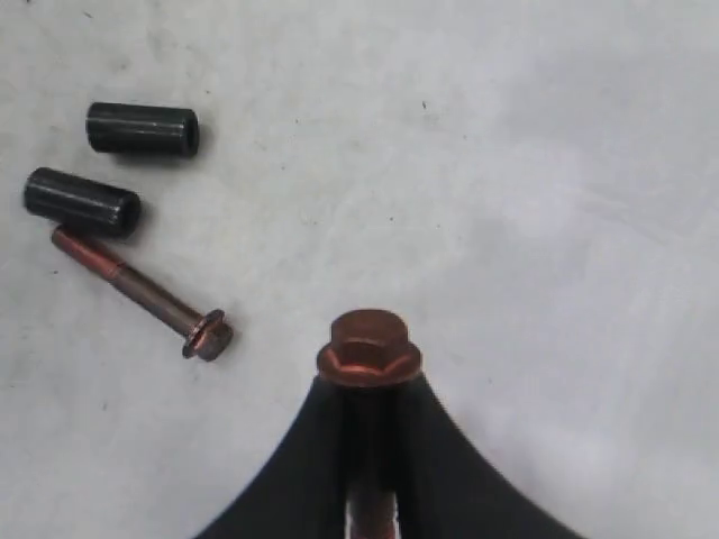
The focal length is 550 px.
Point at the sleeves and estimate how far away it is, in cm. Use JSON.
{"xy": [142, 128], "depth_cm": 18.8}
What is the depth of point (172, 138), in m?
0.189
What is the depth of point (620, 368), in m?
0.209
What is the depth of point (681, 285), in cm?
20.8
